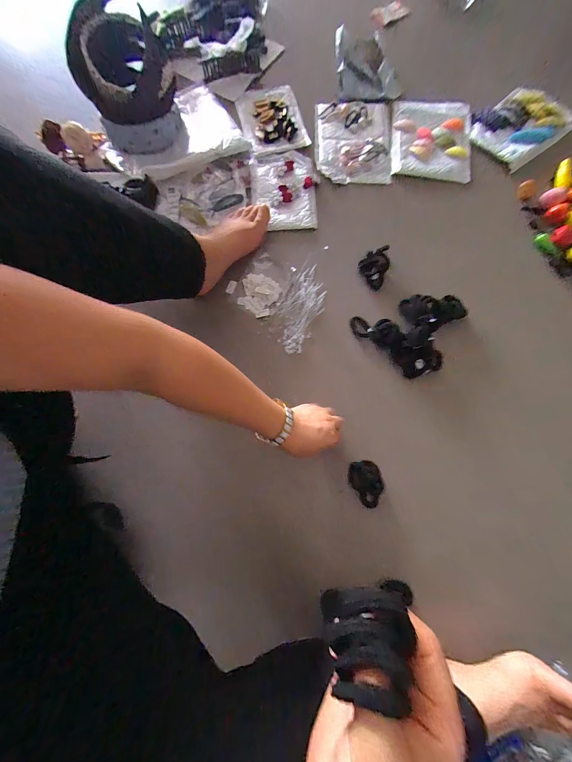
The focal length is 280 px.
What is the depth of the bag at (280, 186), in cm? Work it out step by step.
Edge pixels: (291, 150), (291, 231)
Real size: about 15.6 cm
Apparent size = 231 - 150 = 81 px
Depth = focal length * real size / apparent size = 280 * 15.6 / 81 = 53.9 cm
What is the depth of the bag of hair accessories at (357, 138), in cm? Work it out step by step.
Edge pixels: (353, 101), (353, 183)
Real size: about 16.7 cm
Apparent size = 183 - 101 = 82 px
Depth = focal length * real size / apparent size = 280 * 16.7 / 82 = 57.0 cm
